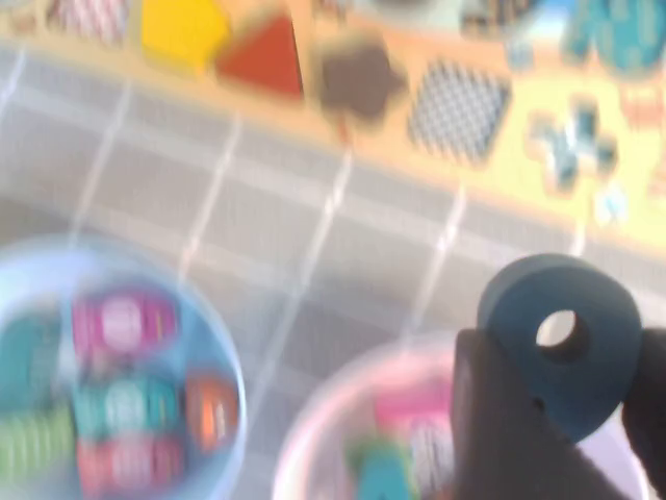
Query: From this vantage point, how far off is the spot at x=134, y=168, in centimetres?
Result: 26.2 cm
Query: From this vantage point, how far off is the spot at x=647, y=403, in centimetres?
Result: 10.8 cm
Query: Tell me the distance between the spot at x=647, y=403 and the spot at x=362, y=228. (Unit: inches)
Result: 6.1 in
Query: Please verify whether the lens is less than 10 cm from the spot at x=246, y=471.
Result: No
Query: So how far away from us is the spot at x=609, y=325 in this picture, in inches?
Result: 4.5 in
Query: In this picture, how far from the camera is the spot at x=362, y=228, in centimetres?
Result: 25.4 cm
